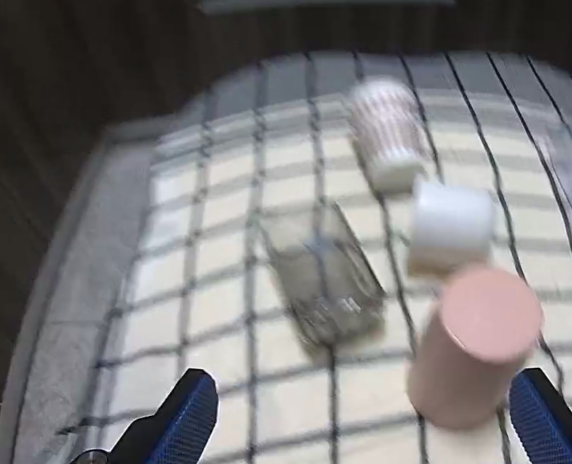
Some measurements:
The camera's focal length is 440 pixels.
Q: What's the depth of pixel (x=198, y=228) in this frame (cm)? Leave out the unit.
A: 40.2
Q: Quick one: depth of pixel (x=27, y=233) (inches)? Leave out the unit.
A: 35.4
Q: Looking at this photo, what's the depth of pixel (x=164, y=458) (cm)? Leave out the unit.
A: 7.8
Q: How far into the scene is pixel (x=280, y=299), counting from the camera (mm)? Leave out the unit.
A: 341
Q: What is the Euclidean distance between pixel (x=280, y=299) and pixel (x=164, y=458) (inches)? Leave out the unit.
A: 10.4
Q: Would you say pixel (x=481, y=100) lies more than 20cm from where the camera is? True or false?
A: true
